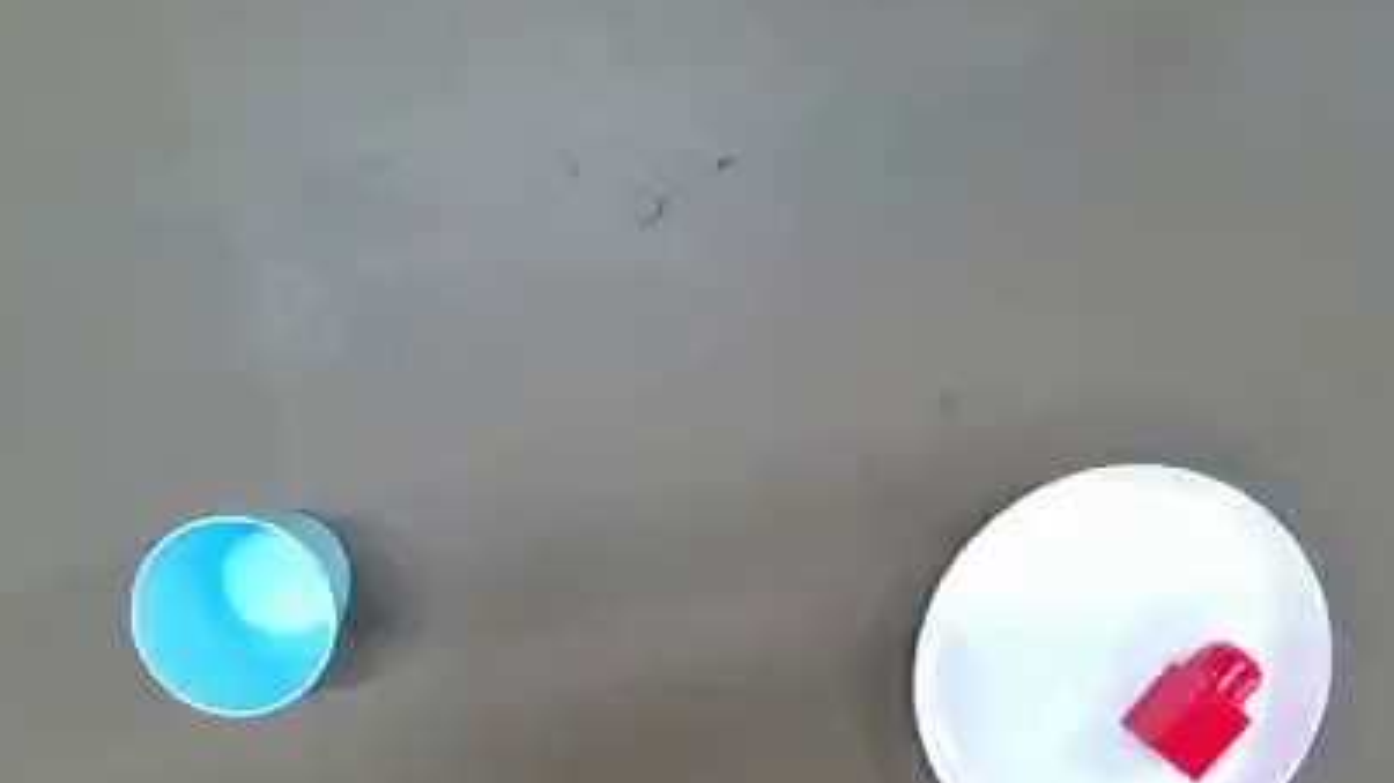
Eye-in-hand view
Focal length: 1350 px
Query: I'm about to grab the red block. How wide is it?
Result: ~39 millimetres
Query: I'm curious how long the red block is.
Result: ~55 millimetres
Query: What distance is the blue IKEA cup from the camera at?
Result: ~570 millimetres
